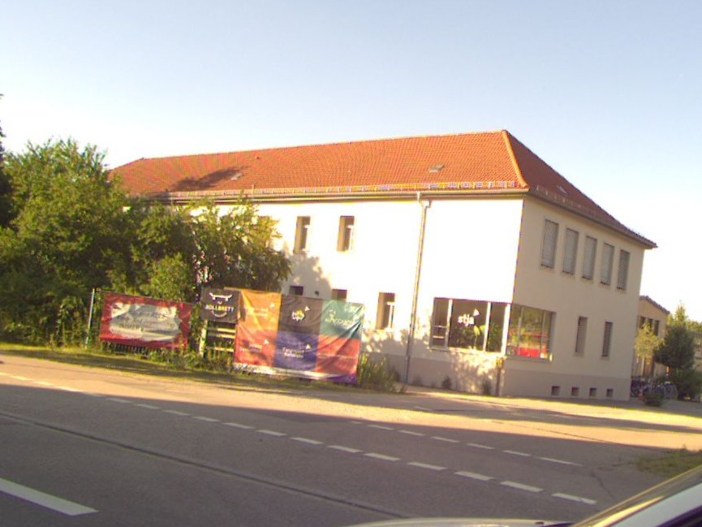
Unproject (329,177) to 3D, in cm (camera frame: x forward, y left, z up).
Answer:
(4418, 107, 437)

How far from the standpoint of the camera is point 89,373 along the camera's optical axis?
1933 centimetres

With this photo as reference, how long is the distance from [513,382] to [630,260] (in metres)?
12.8

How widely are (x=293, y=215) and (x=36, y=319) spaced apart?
17778 millimetres

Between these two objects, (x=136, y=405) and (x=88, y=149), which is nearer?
(x=136, y=405)

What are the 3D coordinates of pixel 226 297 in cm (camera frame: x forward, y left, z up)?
(2601, 392, -109)

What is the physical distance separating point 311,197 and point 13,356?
68.3 feet

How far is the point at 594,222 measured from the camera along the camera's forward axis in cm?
3720

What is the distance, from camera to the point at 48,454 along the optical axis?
863cm

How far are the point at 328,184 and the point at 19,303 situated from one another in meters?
19.6

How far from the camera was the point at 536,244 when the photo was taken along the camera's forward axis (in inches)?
1339

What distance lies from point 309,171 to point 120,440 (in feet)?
121

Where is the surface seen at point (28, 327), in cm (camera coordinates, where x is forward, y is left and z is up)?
(2609, 1001, -199)

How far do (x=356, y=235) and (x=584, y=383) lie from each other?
1310 centimetres

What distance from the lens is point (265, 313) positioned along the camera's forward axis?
84.9ft

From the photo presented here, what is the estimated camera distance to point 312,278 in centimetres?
4072

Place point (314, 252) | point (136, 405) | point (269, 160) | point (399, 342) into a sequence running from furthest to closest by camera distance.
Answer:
point (269, 160) > point (314, 252) > point (399, 342) > point (136, 405)

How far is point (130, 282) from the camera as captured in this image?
1143 inches

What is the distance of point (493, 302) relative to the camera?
33333mm

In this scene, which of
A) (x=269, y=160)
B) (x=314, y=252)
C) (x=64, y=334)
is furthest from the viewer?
(x=269, y=160)

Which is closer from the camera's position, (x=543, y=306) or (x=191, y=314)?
(x=191, y=314)

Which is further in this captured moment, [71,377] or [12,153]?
[12,153]

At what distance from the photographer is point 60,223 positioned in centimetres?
2850
